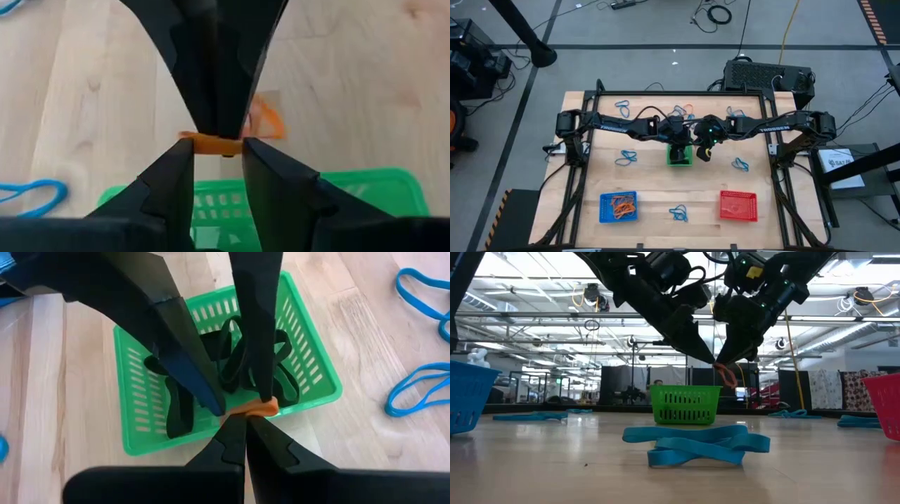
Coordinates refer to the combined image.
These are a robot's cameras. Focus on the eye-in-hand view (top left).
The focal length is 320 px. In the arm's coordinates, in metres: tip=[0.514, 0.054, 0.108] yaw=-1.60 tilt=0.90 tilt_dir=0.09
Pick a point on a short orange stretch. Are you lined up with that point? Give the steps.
Short orange stretch: pixel (214, 145)
Going straight down, the gripper lands at: (229, 198)
Offset right in the image ≈ -0.002 m
Offset up in the image ≈ 0.004 m
Image right, in the arm's axes = (cos(yaw), sin(yaw)) = (cos(-1.60), sin(-1.60)) = (-0.029, -1.000)
Image up, in the arm's axes = (-sin(yaw), cos(yaw)) = (1.000, -0.029)
Move = offset right × image right + offset up × image up = -0.002 × (-0.029, -1.000) + 0.004 × (1.000, -0.029) = (0.004, 0.002) m
Goal = tip + move = (0.514, 0.054) + (0.004, 0.002) = (0.518, 0.056) m
Length of the move = √(0.004² + 0.002²) = 0.004 m
Lined up (within 0.02 m)? 0.004 < 0.02, so yes
